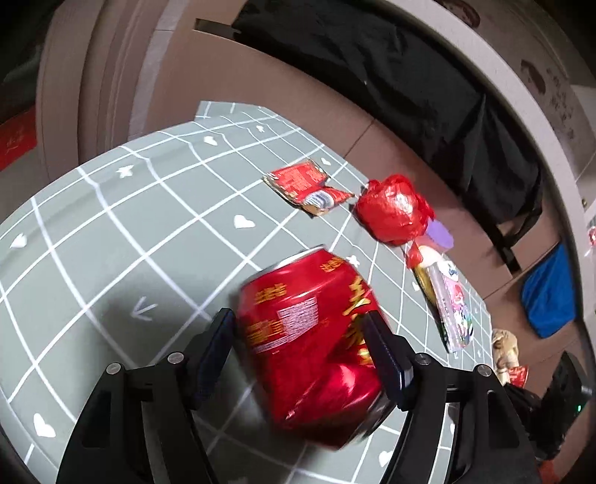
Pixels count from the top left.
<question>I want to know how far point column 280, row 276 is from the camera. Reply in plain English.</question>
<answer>From the lens, point column 280, row 276 is about 10.6 cm away.</answer>
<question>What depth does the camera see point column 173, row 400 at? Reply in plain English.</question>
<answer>Point column 173, row 400 appears at a camera distance of 5.0 cm.</answer>
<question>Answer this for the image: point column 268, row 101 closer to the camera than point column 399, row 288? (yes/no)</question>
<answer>No</answer>
